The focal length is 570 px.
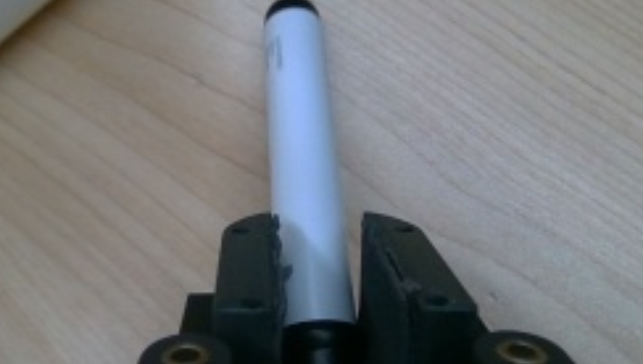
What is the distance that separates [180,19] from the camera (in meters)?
0.157

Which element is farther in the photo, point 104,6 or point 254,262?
point 104,6

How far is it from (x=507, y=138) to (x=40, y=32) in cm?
12.8

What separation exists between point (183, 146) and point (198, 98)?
1.4 centimetres

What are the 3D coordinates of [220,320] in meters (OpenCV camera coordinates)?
(-0.013, 0.017, 0.070)

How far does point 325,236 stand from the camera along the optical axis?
0.324ft

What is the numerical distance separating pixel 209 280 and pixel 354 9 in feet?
0.270

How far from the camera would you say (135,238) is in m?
0.138

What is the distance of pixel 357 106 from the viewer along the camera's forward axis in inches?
5.92

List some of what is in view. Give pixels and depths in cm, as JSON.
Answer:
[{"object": "marker", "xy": [301, 127], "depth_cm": 11.5}]

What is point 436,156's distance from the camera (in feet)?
0.481

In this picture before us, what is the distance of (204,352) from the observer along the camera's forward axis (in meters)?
0.066

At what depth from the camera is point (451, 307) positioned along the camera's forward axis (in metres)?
0.072

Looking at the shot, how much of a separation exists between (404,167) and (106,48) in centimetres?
8.6

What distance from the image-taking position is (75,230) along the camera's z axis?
0.139 meters

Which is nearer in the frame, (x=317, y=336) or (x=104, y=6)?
(x=317, y=336)

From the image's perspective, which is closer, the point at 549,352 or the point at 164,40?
the point at 549,352

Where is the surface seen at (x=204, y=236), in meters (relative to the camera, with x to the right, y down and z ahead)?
(-0.029, 0.013, 0.139)
